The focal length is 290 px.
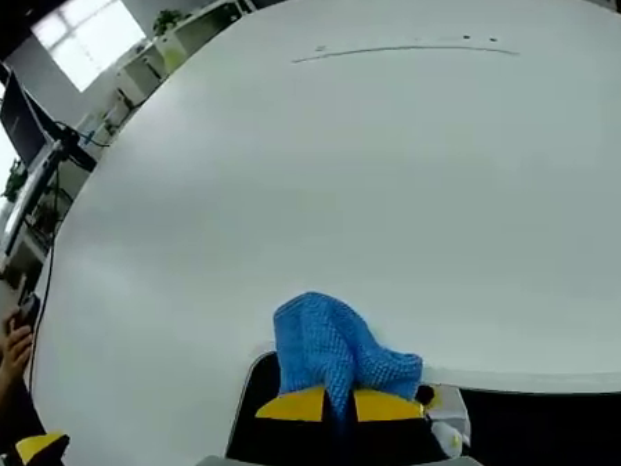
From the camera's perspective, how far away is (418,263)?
0.156 m

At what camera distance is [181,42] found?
2669 millimetres

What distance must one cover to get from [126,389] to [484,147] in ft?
1.120

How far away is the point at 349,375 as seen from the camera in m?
0.098

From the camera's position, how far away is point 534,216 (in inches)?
5.58

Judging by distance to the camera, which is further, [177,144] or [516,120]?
[177,144]

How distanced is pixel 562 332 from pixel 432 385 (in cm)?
8.0

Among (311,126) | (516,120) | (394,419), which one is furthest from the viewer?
(311,126)

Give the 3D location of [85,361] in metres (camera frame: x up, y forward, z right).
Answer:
(-0.128, 0.216, -0.242)

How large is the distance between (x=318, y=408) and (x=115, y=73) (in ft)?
15.772

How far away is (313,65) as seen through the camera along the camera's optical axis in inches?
13.57

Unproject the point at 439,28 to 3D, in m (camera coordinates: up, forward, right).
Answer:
(0.307, 0.318, 0.182)

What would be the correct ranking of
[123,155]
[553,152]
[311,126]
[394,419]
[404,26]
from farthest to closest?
[123,155], [404,26], [311,126], [553,152], [394,419]

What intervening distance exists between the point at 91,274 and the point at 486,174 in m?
0.418

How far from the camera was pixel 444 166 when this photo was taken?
7.30 inches

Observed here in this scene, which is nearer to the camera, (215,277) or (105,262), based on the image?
(215,277)

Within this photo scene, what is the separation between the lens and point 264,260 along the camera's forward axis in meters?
0.195

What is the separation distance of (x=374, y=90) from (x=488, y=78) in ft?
0.407

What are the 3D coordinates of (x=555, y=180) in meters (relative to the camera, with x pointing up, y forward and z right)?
(0.042, 0.148, 0.169)

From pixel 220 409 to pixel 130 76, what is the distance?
4.592 m

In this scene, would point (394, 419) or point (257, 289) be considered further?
point (257, 289)

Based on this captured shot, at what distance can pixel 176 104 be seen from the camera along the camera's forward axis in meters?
0.471

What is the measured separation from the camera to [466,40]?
0.923 feet
